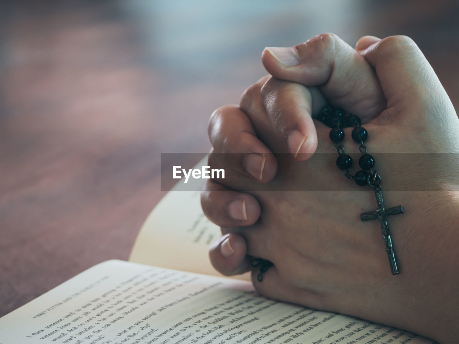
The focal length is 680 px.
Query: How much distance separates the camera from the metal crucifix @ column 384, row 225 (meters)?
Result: 0.335 m
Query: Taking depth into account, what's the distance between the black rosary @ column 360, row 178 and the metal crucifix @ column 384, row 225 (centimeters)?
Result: 2.6 cm
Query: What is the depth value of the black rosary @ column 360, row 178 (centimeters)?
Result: 34.0 cm
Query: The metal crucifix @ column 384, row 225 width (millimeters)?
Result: 21 mm
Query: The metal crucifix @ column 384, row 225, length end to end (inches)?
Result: 1.7 in
